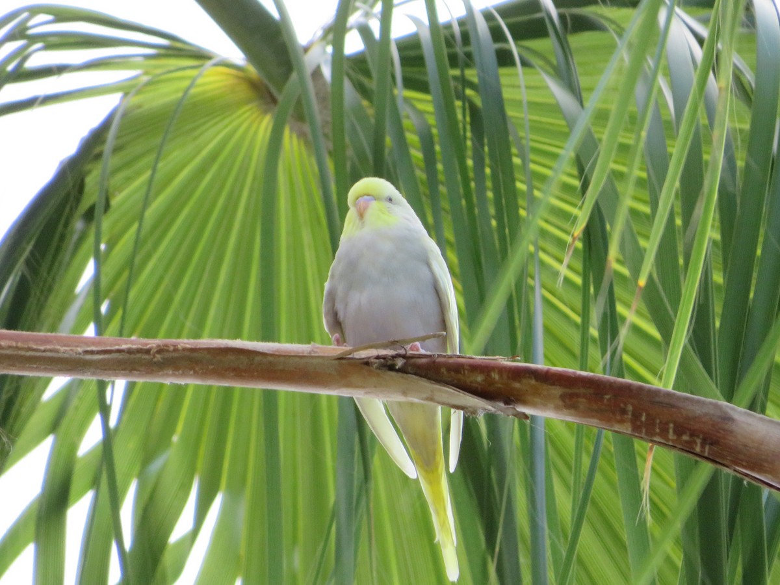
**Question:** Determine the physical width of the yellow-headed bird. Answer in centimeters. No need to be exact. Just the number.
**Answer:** 5

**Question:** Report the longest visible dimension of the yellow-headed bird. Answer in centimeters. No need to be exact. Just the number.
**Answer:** 17

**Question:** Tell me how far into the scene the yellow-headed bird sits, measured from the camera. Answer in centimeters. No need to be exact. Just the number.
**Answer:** 44

